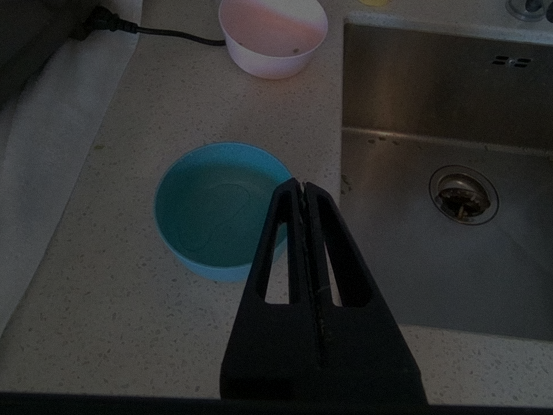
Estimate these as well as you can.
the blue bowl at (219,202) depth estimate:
31.0 centimeters.
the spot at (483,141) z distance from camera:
56.7 centimeters.
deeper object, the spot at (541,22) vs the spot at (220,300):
The spot at (541,22).
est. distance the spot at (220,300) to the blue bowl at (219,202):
8.0 centimeters.
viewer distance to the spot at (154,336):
28.0 centimeters.
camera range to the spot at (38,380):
25.9 centimeters.
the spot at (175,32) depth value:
43.0 centimeters.
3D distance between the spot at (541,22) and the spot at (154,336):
54.0 centimeters.
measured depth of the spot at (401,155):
55.6 centimeters.
